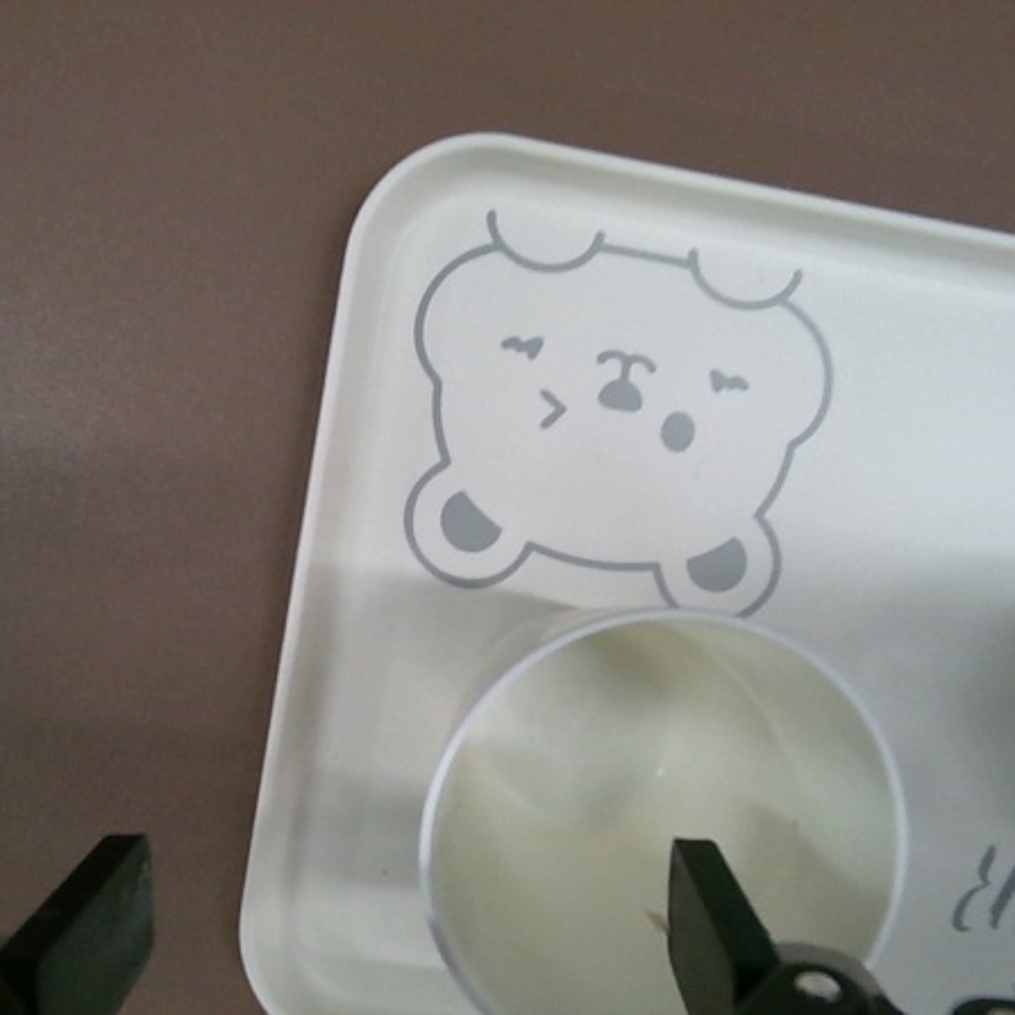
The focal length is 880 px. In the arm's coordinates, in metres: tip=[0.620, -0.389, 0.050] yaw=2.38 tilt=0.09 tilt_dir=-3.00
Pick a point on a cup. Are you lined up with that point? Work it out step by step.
Cup: at (627, 732)
Going straight down, the gripper lands at: (413, 801)
Offset right in the picture: about 0.053 m
Offset up in the picture: about 0.016 m
Picture right, in the arm's axes = (cos(yaw), sin(yaw)) = (cos(2.38), sin(2.38)) = (-0.724, 0.690)
Picture up, in the arm's axes = (-sin(yaw), cos(yaw)) = (-0.690, -0.724)
Move = offset right * picture right + offset up * picture up = 0.053 * (-0.724, 0.690) + 0.016 * (-0.690, -0.724) = (-0.049, 0.025) m
Target = tip + move = (0.620, -0.389) + (-0.049, 0.025) = (0.571, -0.364) m
Length of the move = sqrt((-0.049)^2 + 0.025^2) = 0.055 m
Lined up (within 0.02 m)? 0.055 >= 0.02, so no
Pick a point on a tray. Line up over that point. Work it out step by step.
Tray: at (909, 453)
Going straight down, the gripper lands at: (413, 801)
Offset right in the picture: about 0.126 m
Offset up in the picture: about 0.084 m
Picture right, in the arm's axes = (cos(yaw), sin(yaw)) = (cos(2.38), sin(2.38)) = (-0.724, 0.690)
Picture up, in the arm's axes = (-sin(yaw), cos(yaw)) = (-0.690, -0.724)
Move = offset right * picture right + offset up * picture up = 0.126 * (-0.724, 0.690) + 0.084 * (-0.690, -0.724) = (-0.149, 0.026) m
Target = tip + move = (0.620, -0.389) + (-0.149, 0.026) = (0.471, -0.363) m
Length of the move = sqrt((-0.149)^2 + 0.026^2) = 0.151 m
Lined up to begin with (within 0.02 m)? 0.151 >= 0.02, so no
